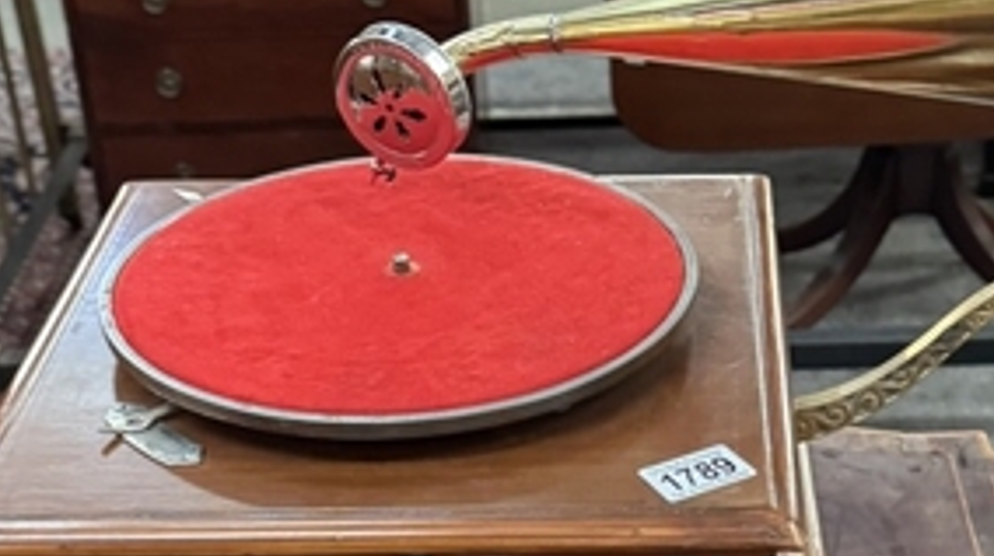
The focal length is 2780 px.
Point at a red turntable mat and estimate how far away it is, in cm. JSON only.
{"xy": [397, 295], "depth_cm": 120.7}
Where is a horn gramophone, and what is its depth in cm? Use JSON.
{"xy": [558, 512], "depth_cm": 109.6}
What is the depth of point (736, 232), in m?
1.309
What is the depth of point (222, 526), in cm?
108.6
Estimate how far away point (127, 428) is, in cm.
114.1
